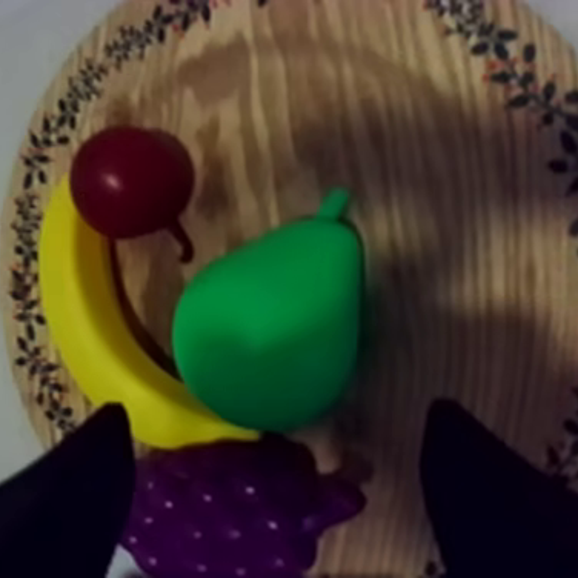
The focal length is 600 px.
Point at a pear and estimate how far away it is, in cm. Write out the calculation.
Pixel: (266, 320)
Edge pixels: (187, 386), (361, 284)
Apparent size = sqrt((361 - 187)^2 + (386 - 284)^2) = 202 px
True size: about 7.0 cm
Distance = focal length * true size / apparent size = 600 * 7.0 / 202 = 20.8 cm
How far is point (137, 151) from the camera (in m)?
0.222
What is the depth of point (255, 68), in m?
0.242
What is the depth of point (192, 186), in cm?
25.2
